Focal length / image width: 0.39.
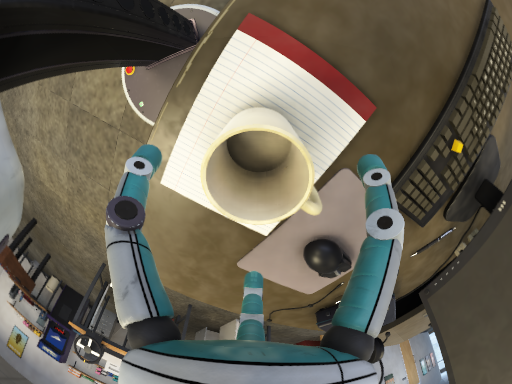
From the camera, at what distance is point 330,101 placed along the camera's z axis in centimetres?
18.5

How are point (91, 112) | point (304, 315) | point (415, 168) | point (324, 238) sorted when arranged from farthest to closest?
point (91, 112)
point (304, 315)
point (324, 238)
point (415, 168)

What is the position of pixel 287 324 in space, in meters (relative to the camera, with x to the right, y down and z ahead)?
(0.100, 0.420, 0.526)

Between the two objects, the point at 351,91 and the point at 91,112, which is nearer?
the point at 351,91

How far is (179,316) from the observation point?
2316 mm

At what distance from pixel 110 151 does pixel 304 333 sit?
353.7cm

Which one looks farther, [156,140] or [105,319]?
[105,319]

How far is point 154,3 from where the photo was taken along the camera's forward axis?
249mm

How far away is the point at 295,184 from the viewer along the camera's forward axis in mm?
168

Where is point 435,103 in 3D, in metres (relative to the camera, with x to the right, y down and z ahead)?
(0.243, -0.120, 0.171)

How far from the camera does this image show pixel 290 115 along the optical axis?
19.6 cm

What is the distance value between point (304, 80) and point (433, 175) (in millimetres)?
234

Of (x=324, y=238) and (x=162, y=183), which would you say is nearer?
(x=162, y=183)

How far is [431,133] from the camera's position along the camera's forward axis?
0.606ft

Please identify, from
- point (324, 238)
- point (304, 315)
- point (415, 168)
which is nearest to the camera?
point (415, 168)

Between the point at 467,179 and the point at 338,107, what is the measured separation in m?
0.313

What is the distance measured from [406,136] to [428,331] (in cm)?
1239.8

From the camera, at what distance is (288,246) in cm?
30.8

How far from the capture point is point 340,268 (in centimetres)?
29.9

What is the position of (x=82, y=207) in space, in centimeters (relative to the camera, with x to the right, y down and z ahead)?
(-153.9, 13.7, 128.0)

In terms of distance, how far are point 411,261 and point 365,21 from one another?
19.16 inches

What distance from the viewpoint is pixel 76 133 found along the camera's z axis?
92.0cm

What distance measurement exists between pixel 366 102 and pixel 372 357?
595 mm
